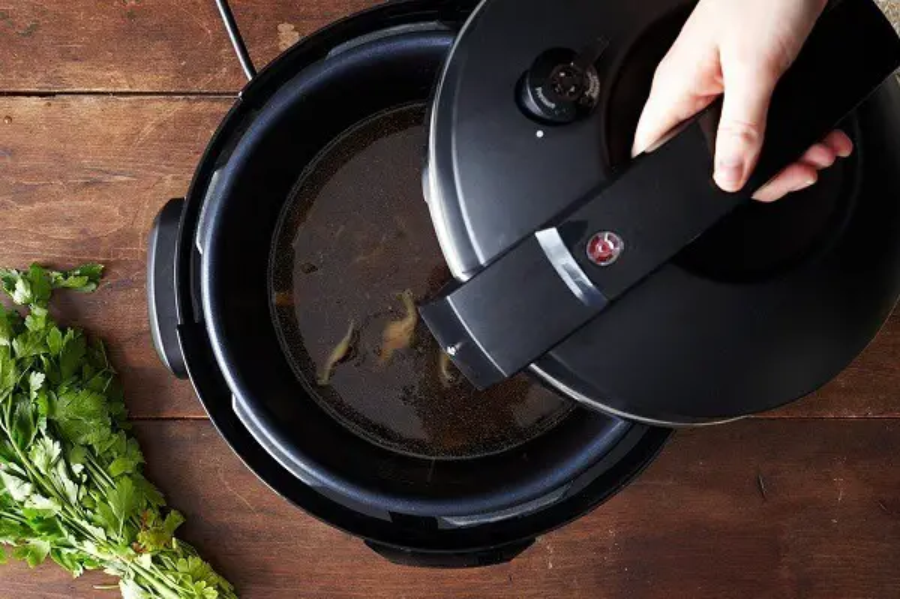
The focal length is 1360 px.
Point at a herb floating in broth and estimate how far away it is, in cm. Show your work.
Position in the image: (399, 329)
Opposite edges: (384, 364), (411, 291)
Size in pixels = √((411 - 384)² + (364 - 291)²) = 78 px
Actual size ≈ 4.5 cm
Depth = focal length × actual size / size in pixels = 1360 × 4.5 / 78 = 78.5 cm
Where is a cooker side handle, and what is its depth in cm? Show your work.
Position in the image: (165, 287)
Opposite edges: (164, 206), (176, 376)
Size in pixels = √((176 - 164)² + (376 - 206)²) = 170 px
Actual size ≈ 9.5 cm
Depth = focal length × actual size / size in pixels = 1360 × 9.5 / 170 = 76.0 cm
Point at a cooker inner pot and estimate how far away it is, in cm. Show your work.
Position in the image: (372, 311)
Opposite edges: (321, 152), (453, 458)
Size in pixels = √((453 - 321)² + (458 - 152)²) = 333 px
Actual size ≈ 19.7 cm
Depth = focal length × actual size / size in pixels = 1360 × 19.7 / 333 = 80.5 cm
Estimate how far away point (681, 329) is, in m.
0.625
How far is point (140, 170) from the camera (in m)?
0.877
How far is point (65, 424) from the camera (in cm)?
83.6
